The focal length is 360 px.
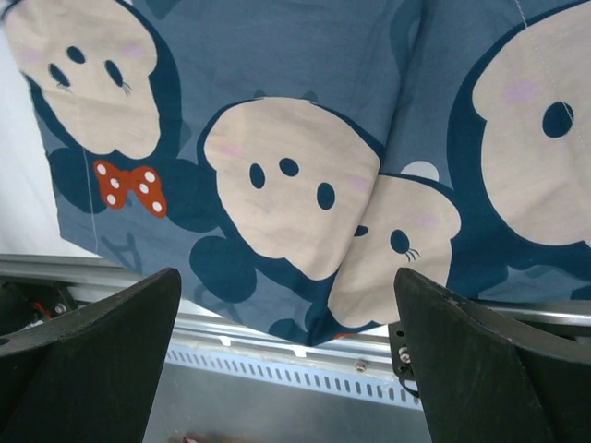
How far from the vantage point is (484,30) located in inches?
7.17

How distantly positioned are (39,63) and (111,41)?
8.3 cm

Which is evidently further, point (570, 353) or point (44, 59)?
point (44, 59)

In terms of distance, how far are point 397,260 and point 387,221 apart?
33 millimetres

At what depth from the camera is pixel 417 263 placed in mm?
264

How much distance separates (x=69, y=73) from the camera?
28.7 cm

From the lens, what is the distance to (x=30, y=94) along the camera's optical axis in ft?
1.029

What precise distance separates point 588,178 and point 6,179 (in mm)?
517

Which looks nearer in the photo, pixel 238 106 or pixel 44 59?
pixel 238 106

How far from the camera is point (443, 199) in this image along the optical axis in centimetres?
23.3

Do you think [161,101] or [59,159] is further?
[59,159]

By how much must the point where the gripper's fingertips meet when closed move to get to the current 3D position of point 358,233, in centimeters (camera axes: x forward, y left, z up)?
(11.9, -5.1, 1.4)

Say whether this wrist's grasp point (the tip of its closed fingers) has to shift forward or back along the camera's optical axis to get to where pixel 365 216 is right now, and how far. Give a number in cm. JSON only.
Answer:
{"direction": "forward", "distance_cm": 11.1}

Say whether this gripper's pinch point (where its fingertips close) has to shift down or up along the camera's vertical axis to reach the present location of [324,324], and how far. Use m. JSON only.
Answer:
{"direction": "down", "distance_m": 0.066}

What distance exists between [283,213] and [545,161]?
172 millimetres

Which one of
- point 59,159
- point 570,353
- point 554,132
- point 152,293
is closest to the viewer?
point 570,353

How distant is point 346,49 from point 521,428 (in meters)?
0.198

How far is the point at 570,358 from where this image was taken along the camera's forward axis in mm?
61

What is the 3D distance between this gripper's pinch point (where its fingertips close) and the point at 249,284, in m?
0.193

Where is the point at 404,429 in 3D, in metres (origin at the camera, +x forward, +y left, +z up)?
(0.363, -0.111, -0.208)

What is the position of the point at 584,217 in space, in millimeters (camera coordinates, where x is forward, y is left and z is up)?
(209, -168, 4)

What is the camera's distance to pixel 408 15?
0.620 feet

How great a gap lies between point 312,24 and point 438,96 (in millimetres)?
83

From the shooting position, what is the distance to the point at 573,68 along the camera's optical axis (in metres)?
0.178

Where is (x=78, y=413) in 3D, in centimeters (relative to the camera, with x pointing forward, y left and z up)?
(7.8, 4.7, -4.1)

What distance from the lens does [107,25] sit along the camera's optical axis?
0.253 m

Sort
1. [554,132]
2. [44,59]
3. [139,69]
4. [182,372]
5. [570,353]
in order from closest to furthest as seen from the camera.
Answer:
[570,353] → [554,132] → [139,69] → [44,59] → [182,372]
